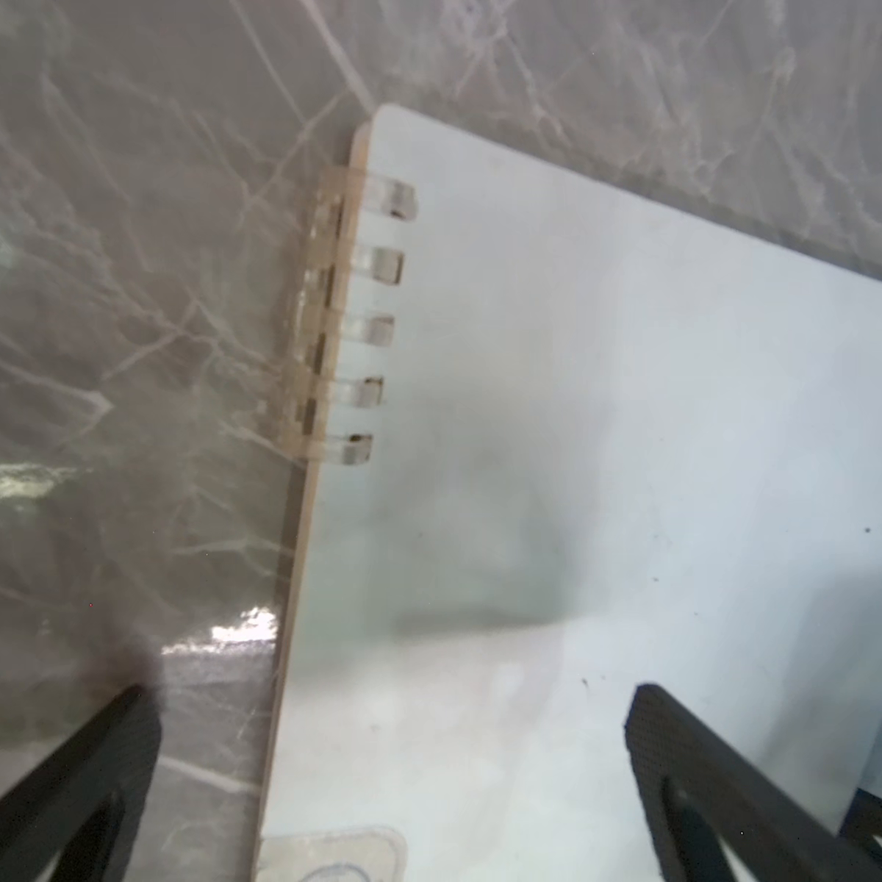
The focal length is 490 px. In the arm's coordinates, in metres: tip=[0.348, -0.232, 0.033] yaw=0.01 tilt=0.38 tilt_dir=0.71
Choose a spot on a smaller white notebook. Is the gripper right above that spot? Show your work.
Smaller white notebook: pixel (658, 427)
Where the gripper would land: (379, 667)
Error right in the picture ≈ 0.064 m
Error up in the picture ≈ 0.046 m
Picture right, in the arm's axes = (cos(yaw), sin(yaw)) = (cos(0.01), sin(0.01)) = (1.000, 0.010)
Picture up, in the arm's axes = (-sin(yaw), cos(yaw)) = (-0.010, 1.000)
Move = error right · picture right + error up · picture up = 0.064 · (1.000, 0.010) + 0.046 · (-0.010, 1.000) = (0.064, 0.047) m
Target = tip + move = (0.348, -0.232) + (0.064, 0.047) = (0.412, -0.185) m
Distance to move = √(0.064² + 0.047²) = 0.079 m
Lined up (within 0.02 m)? 0.079 ≥ 0.02, so no
